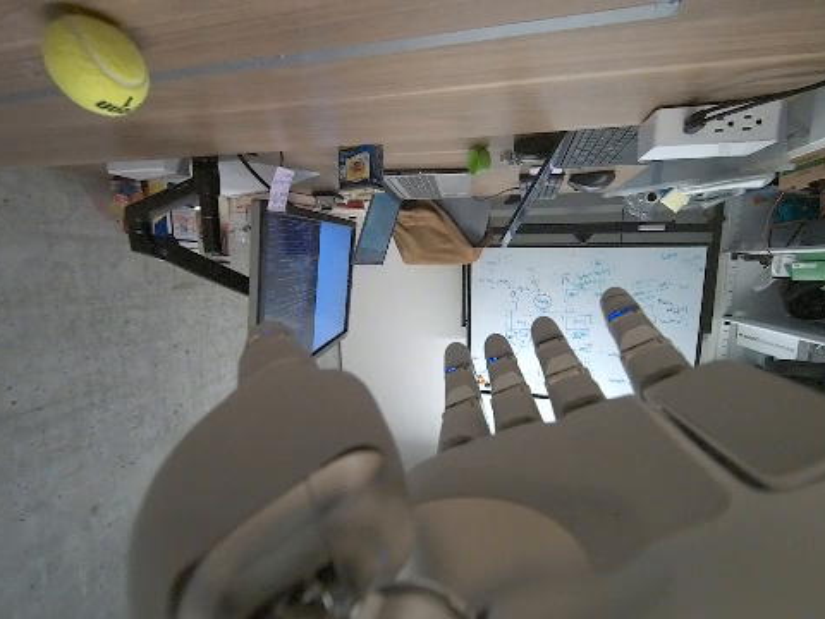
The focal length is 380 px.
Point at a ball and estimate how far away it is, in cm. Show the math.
Pixel: (97, 62)
Endpoints: (64, 93), (125, 32)
Apparent size = √((125 - 64)² + (93 - 32)²) = 86 px
Physical size ≈ 6.6 cm
Distance from the camera = focal length × physical size / apparent size = 380 × 6.6 / 86 = 29.2 cm
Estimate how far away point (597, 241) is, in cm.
197.5
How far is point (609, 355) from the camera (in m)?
2.005
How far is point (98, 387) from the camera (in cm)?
108.9
